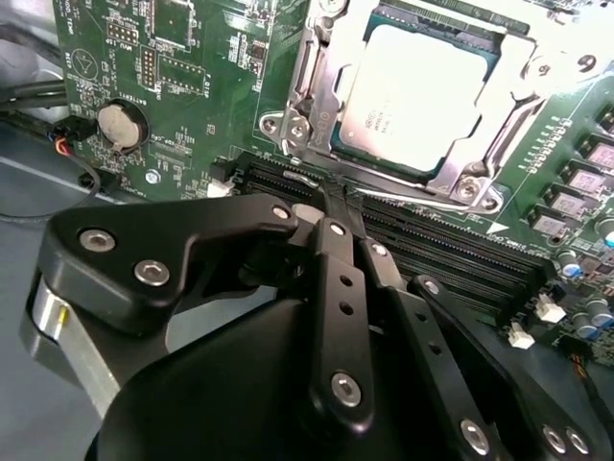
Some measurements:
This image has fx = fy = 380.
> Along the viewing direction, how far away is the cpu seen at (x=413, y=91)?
Roughly 0.13 m.
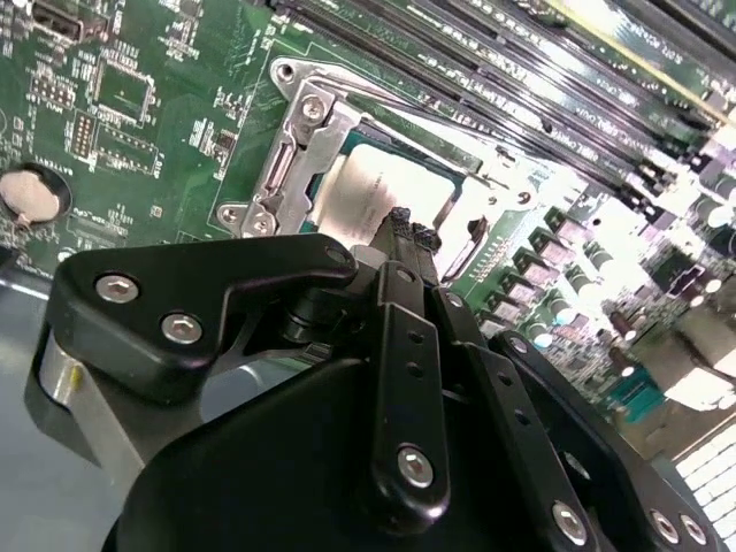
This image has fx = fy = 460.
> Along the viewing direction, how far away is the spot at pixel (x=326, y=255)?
Roughly 0.11 m.
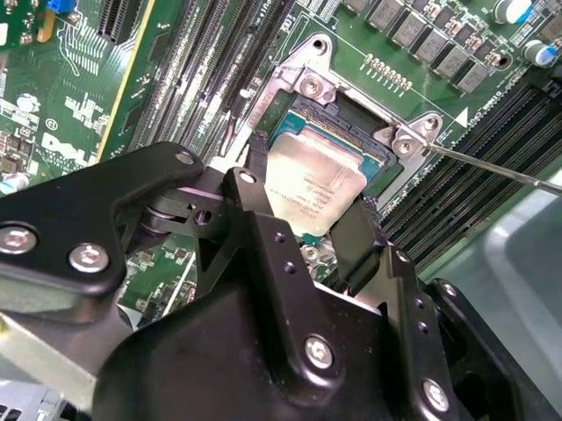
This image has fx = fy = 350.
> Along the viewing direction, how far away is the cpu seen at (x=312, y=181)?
Roughly 0.14 m.
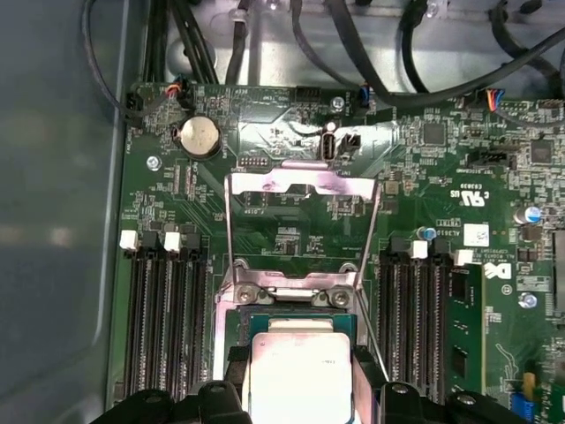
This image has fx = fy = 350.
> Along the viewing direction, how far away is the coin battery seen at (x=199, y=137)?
Roughly 0.18 m.
